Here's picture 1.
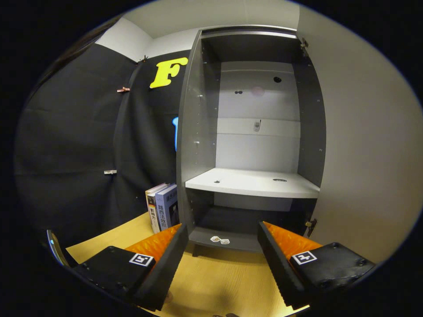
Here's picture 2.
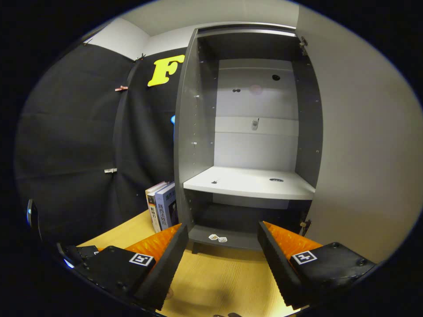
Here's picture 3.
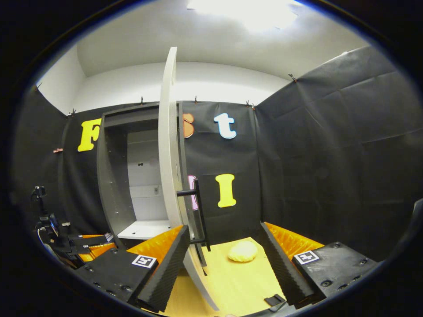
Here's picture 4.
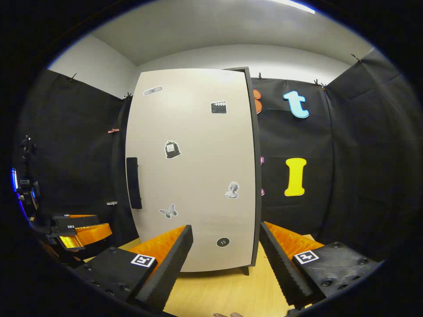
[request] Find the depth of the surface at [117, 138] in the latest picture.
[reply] about 1.05 m
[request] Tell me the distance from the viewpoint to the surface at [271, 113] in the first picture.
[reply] about 0.50 m
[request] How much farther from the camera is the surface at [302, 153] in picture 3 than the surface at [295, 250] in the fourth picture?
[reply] 0.68 m
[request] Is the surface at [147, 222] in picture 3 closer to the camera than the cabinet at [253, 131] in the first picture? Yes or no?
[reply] no
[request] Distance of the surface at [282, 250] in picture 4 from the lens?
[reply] about 0.08 m
